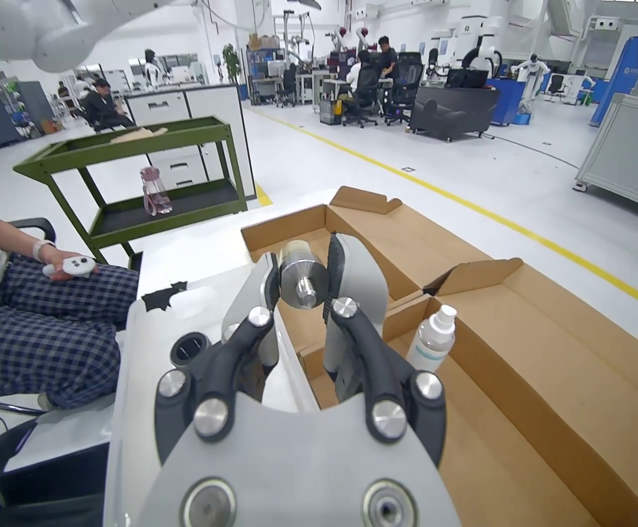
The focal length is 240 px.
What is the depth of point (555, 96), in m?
4.773
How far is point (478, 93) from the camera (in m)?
2.955
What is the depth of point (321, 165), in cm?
269.0
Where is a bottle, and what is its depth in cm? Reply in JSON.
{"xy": [432, 343], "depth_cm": 25.9}
